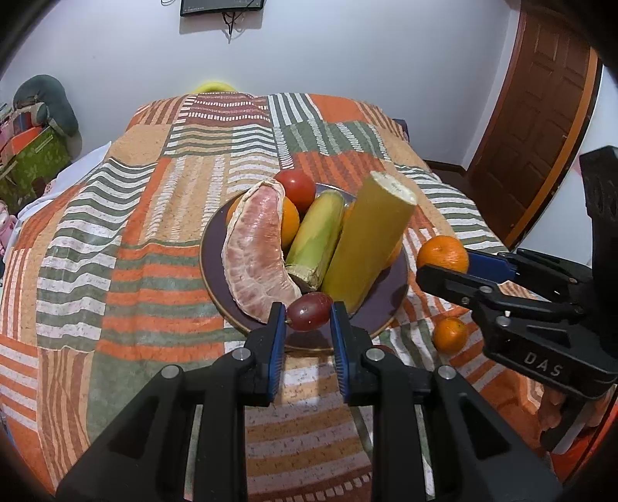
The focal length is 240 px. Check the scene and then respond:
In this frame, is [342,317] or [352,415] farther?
[352,415]

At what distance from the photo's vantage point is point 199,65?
83.4 centimetres

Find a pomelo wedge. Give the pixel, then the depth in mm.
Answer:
[257, 255], 159 mm

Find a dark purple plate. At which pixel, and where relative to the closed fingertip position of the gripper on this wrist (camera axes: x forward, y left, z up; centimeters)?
(386, 305), offset (5.9, -6.5, -1.3)

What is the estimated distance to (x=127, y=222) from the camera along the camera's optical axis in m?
0.200

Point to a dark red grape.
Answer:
[309,311]

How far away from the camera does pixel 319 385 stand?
0.146m

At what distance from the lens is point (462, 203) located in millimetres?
349

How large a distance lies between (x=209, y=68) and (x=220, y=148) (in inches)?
38.71

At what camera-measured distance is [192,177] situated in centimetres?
28.7

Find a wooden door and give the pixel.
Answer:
(541,116)

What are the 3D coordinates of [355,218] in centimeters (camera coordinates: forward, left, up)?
(14.3, -2.8, 1.9)

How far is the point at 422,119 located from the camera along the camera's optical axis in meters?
1.406

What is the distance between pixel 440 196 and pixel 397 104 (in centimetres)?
132.6

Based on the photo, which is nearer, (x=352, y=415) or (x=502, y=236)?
(x=352, y=415)

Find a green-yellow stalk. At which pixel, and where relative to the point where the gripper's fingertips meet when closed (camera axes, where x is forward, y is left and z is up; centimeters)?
[319, 236], offset (6.2, -0.8, 4.5)

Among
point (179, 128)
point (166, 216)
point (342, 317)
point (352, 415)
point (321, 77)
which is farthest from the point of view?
point (321, 77)

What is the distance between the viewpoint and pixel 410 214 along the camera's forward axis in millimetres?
130

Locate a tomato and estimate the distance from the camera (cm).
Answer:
(296, 187), 22.7 cm

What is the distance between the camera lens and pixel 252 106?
445mm

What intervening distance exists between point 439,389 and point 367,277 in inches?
4.15

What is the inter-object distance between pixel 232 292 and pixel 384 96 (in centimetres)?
155.4

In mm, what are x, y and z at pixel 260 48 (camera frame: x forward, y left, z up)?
(860, 250, 1012)
